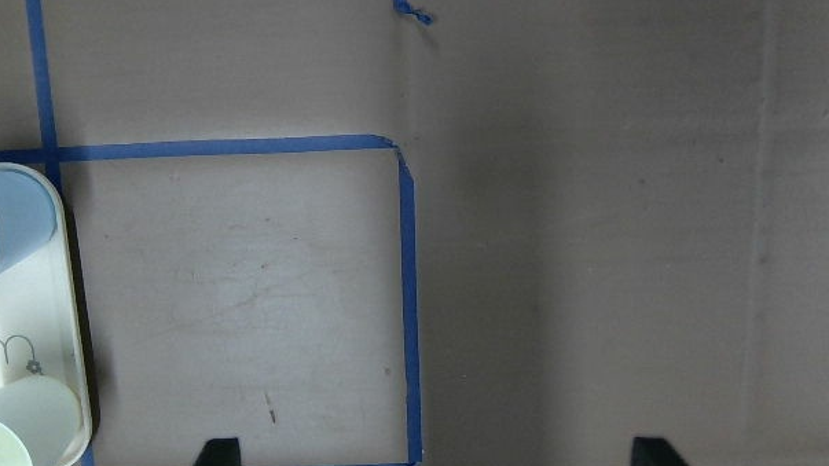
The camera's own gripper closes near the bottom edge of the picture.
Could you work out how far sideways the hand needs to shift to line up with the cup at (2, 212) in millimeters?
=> left: 240
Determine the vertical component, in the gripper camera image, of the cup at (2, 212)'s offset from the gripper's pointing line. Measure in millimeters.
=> up: 39
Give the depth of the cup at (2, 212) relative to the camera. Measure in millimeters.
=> 369
